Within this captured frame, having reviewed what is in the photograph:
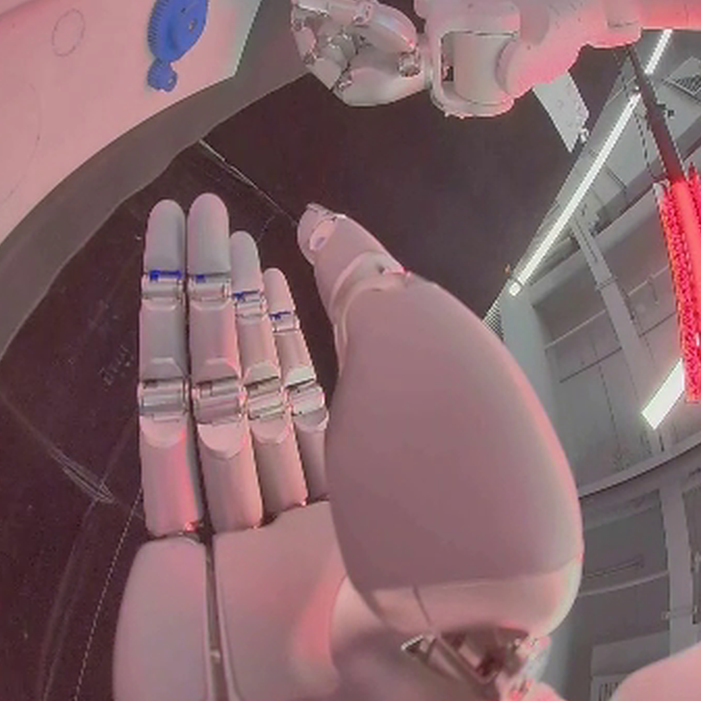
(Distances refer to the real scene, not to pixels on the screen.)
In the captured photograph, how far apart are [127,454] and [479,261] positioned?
1.376 m

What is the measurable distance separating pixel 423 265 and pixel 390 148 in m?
0.417

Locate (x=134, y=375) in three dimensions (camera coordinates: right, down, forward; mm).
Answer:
(-558, 58, 599)

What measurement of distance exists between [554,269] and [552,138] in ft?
7.718

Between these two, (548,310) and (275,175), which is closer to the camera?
(275,175)

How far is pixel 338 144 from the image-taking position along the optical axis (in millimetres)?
886

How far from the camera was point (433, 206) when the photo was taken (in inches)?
40.71

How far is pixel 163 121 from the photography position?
0.215 metres

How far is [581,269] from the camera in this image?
234.7cm

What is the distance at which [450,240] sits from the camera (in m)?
1.102

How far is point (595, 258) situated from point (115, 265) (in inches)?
125.21

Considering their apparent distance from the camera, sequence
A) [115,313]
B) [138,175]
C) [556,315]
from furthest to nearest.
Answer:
[556,315], [115,313], [138,175]

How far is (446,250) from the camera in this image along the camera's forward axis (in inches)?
44.19

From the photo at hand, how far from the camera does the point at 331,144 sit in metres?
0.883

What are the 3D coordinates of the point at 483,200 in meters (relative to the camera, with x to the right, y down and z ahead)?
(0.552, -0.494, 1.015)

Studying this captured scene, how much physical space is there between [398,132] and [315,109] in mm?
312

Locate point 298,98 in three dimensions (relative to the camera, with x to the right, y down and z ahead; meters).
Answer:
(-0.179, -0.671, 0.779)

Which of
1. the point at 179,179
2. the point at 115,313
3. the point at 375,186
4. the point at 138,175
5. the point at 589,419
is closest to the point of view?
the point at 138,175

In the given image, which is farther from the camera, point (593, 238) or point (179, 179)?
point (593, 238)

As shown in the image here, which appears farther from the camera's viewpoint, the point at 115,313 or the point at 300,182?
the point at 300,182

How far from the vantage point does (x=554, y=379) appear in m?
2.392

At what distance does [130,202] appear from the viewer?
2.144ft

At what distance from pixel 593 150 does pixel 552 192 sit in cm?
161.7
